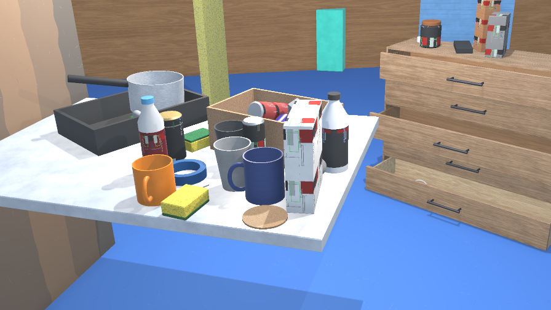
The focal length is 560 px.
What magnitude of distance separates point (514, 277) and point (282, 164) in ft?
3.88

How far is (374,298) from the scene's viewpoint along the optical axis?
1.89 metres

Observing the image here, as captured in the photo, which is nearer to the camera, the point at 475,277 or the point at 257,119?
the point at 257,119

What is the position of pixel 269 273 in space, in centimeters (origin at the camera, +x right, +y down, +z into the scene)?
(-2.1, 43.2, 205.0)

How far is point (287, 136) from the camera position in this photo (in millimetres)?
1119

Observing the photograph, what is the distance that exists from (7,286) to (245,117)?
962 mm

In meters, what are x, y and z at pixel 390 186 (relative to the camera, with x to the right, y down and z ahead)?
(0.514, 0.141, 2.506)

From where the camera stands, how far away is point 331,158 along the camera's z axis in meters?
1.34

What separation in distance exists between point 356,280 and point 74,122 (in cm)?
108.9

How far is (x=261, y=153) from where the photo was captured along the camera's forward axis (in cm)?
126.8

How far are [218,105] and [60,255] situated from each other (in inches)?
35.21

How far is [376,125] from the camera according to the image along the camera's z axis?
1669 mm

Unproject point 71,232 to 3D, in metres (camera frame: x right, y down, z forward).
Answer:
(-0.731, 0.278, 2.011)

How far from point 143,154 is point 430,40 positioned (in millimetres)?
1499

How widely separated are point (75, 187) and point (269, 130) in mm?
484

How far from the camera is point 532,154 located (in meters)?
2.02

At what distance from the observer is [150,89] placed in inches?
64.50

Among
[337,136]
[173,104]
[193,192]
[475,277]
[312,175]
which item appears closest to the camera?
[312,175]

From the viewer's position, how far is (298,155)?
113.2 centimetres

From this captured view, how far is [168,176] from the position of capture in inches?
48.66

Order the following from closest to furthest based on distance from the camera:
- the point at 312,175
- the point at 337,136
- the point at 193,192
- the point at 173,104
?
the point at 312,175 → the point at 193,192 → the point at 337,136 → the point at 173,104

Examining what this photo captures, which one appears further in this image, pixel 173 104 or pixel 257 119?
pixel 173 104

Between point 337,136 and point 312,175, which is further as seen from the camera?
point 337,136
